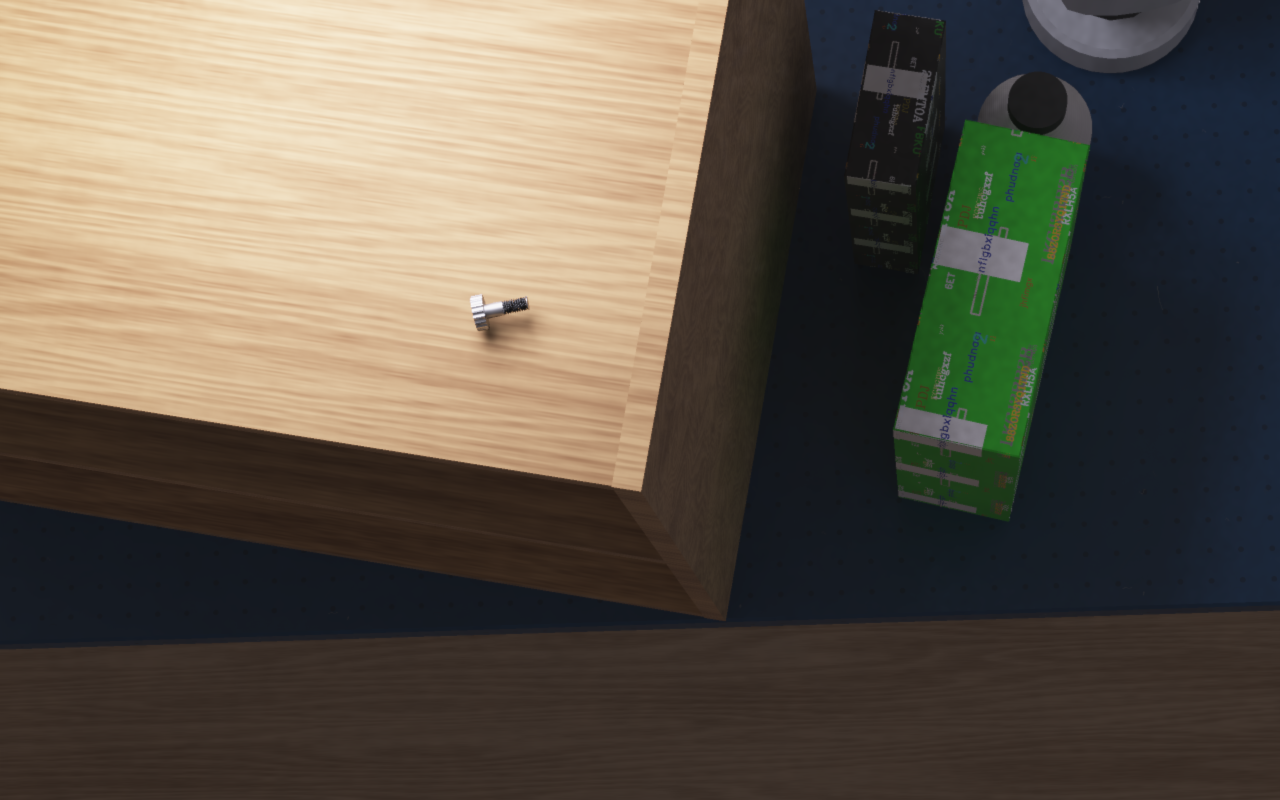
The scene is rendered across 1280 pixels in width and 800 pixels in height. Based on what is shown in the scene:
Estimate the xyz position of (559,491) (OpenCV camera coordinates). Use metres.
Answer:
(-0.039, 0.044, 1.348)

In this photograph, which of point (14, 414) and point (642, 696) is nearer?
point (14, 414)

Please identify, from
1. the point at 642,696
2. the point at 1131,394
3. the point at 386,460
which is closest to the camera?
the point at 386,460

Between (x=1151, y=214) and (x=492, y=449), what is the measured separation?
23.13 inches

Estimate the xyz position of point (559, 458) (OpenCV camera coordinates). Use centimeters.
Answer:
(-3.2, 2.3, 112.2)

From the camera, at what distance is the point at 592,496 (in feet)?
4.414

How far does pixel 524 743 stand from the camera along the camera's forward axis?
227.7 cm

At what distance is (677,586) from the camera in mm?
1559

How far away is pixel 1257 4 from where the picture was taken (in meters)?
1.600

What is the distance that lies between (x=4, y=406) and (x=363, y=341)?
1.042ft

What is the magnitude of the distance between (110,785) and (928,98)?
1160 millimetres

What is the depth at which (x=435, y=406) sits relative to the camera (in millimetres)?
1131

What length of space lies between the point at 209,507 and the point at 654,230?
1.767 ft

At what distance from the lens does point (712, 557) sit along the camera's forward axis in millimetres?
1437

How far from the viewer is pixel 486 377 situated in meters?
1.131

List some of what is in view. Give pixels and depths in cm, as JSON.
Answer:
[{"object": "bolt", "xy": [494, 309], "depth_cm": 112.6}]

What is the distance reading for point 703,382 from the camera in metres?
1.274

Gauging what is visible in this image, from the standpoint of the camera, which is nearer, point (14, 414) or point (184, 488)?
point (14, 414)
